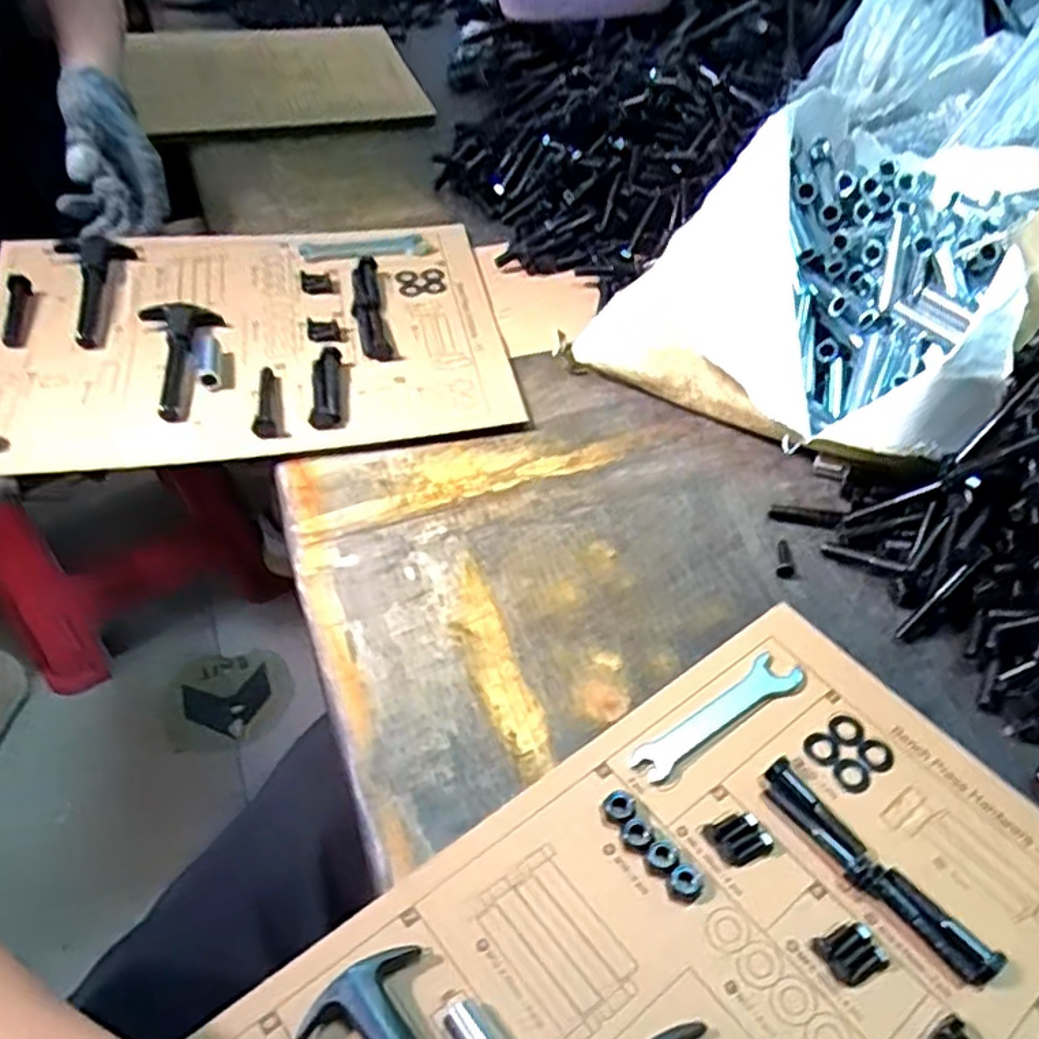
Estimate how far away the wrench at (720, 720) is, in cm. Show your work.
Edge pixels: (639, 772), (795, 666)
Real size across the line of sight ≈ 10.5 cm
Size in the image = √((795 - 639)² + (772 - 666)²) = 189 px
Focal length ≈ 800 px
Depth = focal length · real size / size in the image = 800 · 10.5 / 189 = 44.4 cm
